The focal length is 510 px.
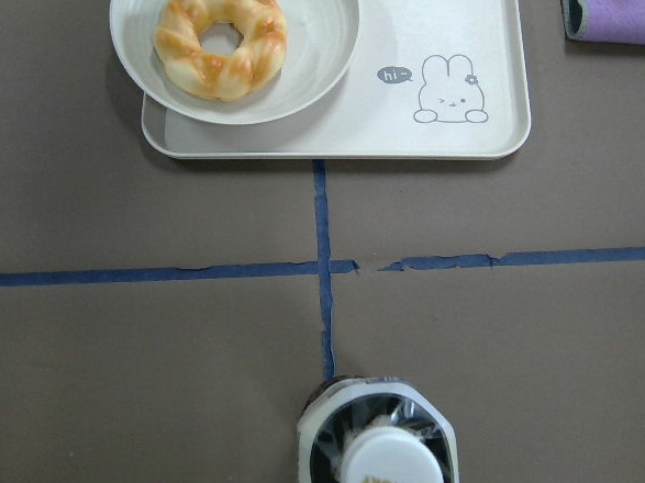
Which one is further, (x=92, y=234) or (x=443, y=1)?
(x=443, y=1)

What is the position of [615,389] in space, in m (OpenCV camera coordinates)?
(0.209, 0.105, 0.364)

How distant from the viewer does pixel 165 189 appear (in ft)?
1.316

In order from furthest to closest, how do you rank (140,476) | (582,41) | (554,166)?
(582,41) → (554,166) → (140,476)

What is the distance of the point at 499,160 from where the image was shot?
0.409 m

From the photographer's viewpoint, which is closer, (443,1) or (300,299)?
(300,299)

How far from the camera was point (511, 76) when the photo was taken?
1.400 ft

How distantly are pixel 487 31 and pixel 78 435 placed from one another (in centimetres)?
45.3

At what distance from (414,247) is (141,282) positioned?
0.687 ft

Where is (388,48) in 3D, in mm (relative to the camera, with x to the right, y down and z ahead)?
(56, -164, 433)

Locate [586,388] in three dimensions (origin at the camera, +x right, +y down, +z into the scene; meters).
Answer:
(0.188, 0.105, 0.365)

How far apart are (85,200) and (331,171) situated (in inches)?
7.71

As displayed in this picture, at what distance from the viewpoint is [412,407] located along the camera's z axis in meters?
0.192

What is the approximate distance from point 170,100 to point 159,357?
196 mm

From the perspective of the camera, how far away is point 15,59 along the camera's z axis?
0.432 meters

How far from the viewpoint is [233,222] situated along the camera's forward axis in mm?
394

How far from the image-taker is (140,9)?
41.4 cm

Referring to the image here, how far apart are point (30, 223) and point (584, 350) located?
0.429 meters

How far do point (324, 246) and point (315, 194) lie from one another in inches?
1.68

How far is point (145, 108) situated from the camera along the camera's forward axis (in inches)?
16.05

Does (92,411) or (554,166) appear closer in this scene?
(92,411)

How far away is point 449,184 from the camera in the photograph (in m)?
0.403

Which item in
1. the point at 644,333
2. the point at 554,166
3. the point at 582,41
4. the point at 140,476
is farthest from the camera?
the point at 582,41
